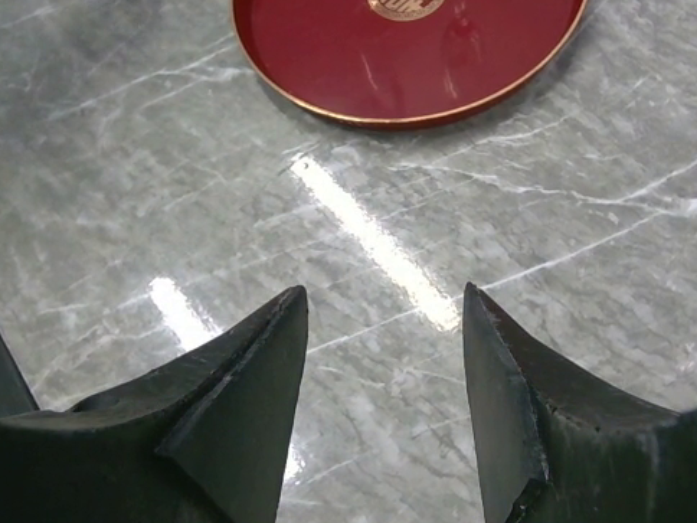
> Is the tray located at (363, 61) less than 96 centimetres out from the lens?
Yes
> What's the straight distance from pixel (370, 90) over to pixel (676, 316) in cm?
27.8
> Pixel (503, 69) — depth in cm?
42.8
> For this image, determine the depth of pixel (48, 205). Answer in cm.
48.4
> Roughly how far is the tray located at (363, 61) from pixel (503, 69) in the actual scene in cm?
11.4
> Pixel (663, 192) and pixel (150, 383): which one is nearer to the camera?
pixel (150, 383)
> camera to pixel (676, 316) distance pls
Answer in cm.
34.6
